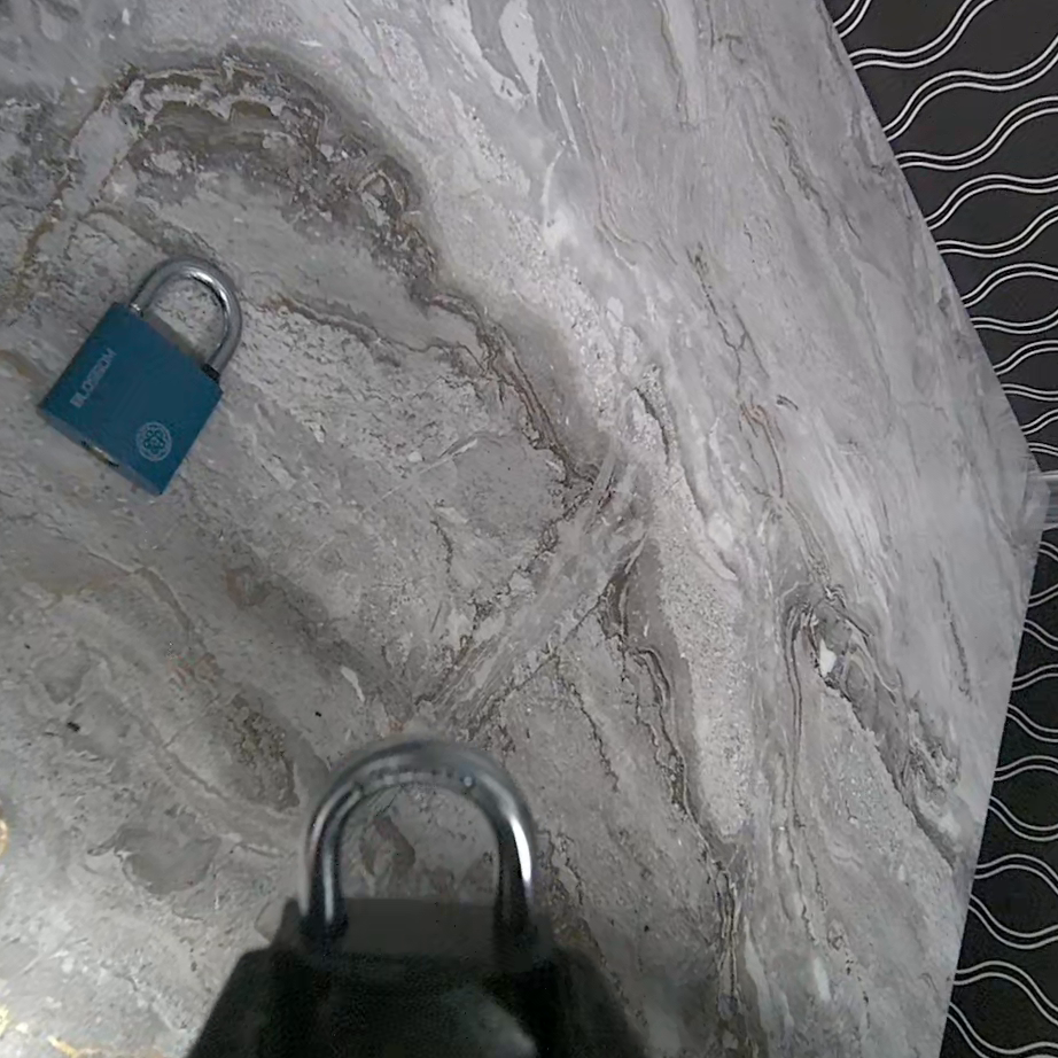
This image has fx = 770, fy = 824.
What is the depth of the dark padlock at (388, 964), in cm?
8.1
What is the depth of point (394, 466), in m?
0.275
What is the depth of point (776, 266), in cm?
42.6
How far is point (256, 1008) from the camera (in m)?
0.080
